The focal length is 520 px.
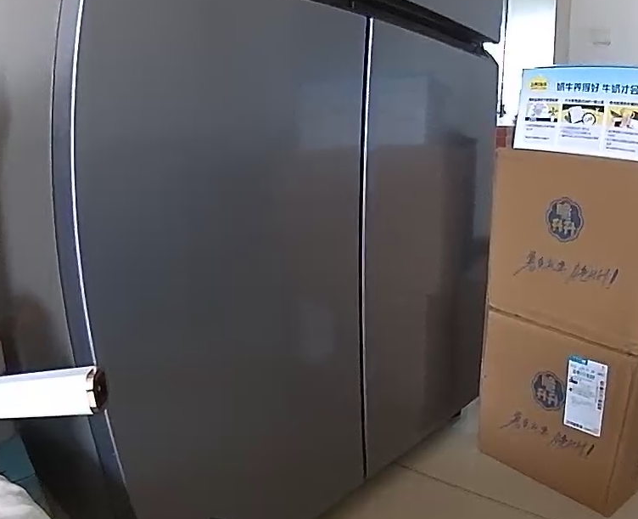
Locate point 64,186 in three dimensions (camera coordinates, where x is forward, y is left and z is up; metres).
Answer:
(0.460, 0.246, 0.080)

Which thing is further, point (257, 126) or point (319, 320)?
point (319, 320)

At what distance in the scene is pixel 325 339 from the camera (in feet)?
2.366

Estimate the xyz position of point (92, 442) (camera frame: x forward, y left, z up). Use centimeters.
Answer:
(53.8, 27.0, -18.8)

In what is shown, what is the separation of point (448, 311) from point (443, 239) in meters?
0.143

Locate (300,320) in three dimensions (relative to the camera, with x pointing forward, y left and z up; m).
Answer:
(0.682, 0.024, -0.078)

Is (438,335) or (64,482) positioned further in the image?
(438,335)

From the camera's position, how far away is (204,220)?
556 mm

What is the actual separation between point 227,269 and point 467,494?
59.1cm

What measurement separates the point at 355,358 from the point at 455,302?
11.96 inches

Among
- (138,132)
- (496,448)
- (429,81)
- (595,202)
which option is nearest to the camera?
(138,132)

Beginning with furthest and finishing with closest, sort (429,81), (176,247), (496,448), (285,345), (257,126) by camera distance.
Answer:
(496,448) > (429,81) > (285,345) > (257,126) > (176,247)

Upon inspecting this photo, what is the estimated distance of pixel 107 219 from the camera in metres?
0.472

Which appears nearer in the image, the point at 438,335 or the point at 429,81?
the point at 429,81

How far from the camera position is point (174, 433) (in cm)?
54.4

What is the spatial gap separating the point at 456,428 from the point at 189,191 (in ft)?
2.628

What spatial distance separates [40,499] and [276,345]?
0.498m

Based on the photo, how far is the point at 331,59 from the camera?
0.661 metres

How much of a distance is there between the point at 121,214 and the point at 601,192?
26.06 inches

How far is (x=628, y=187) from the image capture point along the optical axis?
0.680 metres

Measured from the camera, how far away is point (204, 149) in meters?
0.545

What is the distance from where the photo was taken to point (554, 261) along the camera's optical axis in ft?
2.644

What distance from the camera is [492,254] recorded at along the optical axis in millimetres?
923
